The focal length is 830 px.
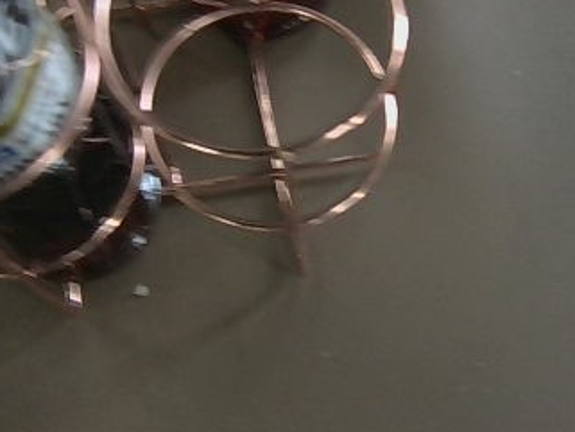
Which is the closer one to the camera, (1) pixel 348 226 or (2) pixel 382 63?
(1) pixel 348 226

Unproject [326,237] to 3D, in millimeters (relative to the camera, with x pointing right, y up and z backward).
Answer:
(15, -8, -322)

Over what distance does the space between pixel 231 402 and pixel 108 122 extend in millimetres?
108

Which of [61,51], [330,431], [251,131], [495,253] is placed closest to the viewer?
[61,51]

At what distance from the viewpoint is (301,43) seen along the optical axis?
354 mm

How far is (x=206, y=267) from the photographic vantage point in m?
0.32

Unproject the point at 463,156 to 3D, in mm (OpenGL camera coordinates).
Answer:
(71, 24, -333)

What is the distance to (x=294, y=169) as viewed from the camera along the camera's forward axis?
1.081 ft

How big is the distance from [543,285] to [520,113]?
0.241 feet

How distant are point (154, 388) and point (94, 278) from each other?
0.05 metres

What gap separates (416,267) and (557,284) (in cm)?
5.5

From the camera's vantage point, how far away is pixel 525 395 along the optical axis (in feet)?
0.99

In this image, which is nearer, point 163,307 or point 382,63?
point 163,307

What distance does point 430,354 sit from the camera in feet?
1.01

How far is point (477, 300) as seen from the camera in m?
0.31

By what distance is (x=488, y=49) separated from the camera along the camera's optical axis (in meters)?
0.35

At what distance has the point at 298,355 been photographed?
0.31 m

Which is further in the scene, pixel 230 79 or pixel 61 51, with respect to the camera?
pixel 230 79

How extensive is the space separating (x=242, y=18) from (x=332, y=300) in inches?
5.03

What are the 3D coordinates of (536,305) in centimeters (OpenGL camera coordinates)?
(9.4, -3.4, -31.3)

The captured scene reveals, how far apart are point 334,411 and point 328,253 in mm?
59

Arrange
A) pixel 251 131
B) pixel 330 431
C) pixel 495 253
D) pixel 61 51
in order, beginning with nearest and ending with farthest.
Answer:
pixel 61 51 < pixel 330 431 < pixel 495 253 < pixel 251 131

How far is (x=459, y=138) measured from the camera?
0.34m
